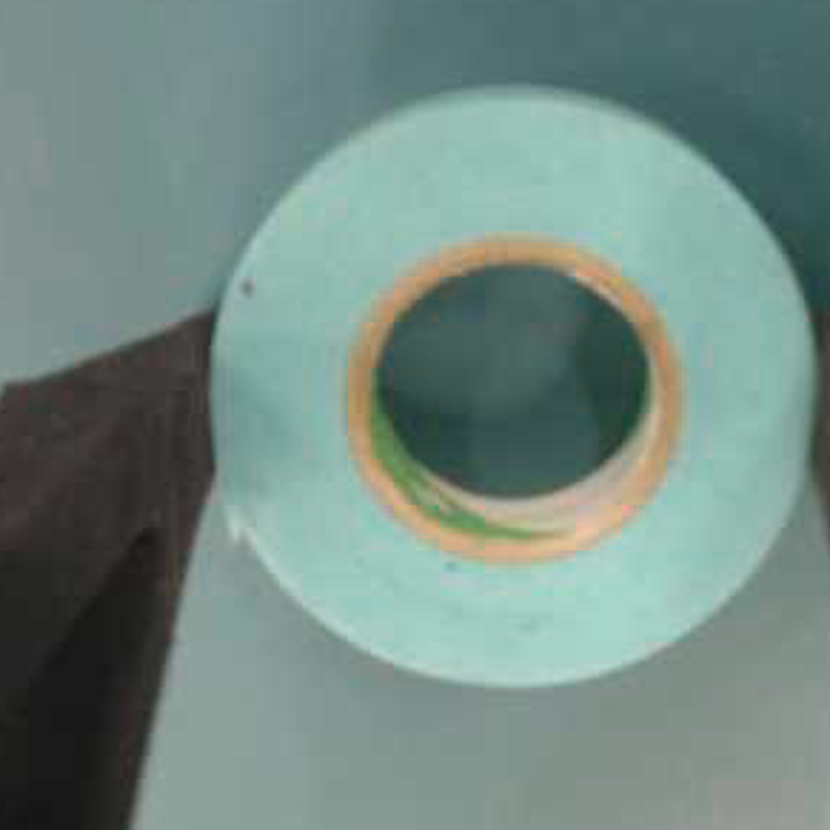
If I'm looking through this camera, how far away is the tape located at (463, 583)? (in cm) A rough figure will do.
Approximately 17 centimeters.
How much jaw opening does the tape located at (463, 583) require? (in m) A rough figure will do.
Looks like 0.05 meters.
